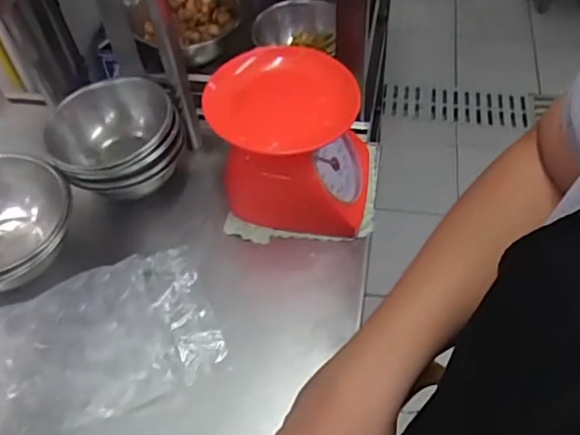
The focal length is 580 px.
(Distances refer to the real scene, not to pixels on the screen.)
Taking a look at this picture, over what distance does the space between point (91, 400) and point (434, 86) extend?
2.19m

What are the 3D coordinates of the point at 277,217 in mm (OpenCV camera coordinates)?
(-16, 0, 723)

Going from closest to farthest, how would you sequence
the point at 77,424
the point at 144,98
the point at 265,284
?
the point at 77,424, the point at 265,284, the point at 144,98

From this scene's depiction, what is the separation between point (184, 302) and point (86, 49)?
5.323 ft

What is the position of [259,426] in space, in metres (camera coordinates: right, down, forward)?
(-0.030, 0.210, 0.592)

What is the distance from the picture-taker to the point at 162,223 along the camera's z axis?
81.1 centimetres

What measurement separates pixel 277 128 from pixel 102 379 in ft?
1.06

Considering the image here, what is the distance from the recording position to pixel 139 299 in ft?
2.16

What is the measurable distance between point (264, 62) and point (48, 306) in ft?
1.20

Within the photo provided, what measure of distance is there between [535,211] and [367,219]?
1.132ft

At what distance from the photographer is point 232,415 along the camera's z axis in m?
0.60

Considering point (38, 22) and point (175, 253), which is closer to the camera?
point (175, 253)

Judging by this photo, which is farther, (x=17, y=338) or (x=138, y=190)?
(x=138, y=190)

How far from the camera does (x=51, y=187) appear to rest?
0.74 metres

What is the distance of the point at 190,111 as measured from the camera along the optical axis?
2.676ft

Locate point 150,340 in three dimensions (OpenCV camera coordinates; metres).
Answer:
(-0.151, 0.134, 0.648)

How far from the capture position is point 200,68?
3.028 feet

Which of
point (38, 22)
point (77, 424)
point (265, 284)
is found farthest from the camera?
point (38, 22)

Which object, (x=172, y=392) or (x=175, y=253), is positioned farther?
(x=175, y=253)

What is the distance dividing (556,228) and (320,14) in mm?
749

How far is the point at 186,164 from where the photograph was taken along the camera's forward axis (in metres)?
0.83

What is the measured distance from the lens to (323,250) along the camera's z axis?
0.71m

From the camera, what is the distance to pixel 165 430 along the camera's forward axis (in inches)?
23.28
